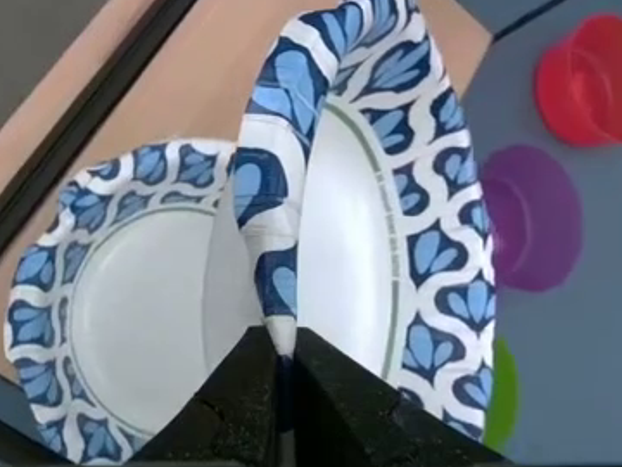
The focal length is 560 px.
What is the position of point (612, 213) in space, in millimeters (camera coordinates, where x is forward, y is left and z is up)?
(586, -287, 18)

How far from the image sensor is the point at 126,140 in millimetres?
343

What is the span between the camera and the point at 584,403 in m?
0.53

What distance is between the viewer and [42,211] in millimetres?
325

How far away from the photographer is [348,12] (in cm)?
13.7

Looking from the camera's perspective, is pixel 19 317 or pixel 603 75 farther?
pixel 603 75

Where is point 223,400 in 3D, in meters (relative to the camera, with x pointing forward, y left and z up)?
(0.072, 0.012, -0.022)

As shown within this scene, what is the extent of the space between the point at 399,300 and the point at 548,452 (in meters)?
0.40

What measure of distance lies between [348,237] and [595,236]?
47.2 centimetres

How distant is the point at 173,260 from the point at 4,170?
0.440ft

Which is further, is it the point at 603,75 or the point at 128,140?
the point at 603,75

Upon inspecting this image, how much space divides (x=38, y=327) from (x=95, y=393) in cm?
5.5

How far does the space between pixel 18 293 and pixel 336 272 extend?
15.6cm

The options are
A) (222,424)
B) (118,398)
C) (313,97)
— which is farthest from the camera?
(118,398)

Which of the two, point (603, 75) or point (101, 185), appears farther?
point (603, 75)

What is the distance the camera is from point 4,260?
30.9cm

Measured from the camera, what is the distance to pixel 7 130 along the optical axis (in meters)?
0.35

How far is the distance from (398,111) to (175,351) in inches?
7.29

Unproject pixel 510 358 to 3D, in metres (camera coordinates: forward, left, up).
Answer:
(0.463, -0.154, -0.099)

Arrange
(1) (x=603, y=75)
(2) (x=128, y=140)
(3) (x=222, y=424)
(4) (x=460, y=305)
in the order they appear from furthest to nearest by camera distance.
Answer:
(1) (x=603, y=75)
(2) (x=128, y=140)
(4) (x=460, y=305)
(3) (x=222, y=424)

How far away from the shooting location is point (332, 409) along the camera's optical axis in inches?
2.86

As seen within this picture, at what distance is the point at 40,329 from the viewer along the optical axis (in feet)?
0.79

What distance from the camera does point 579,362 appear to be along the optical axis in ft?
1.76
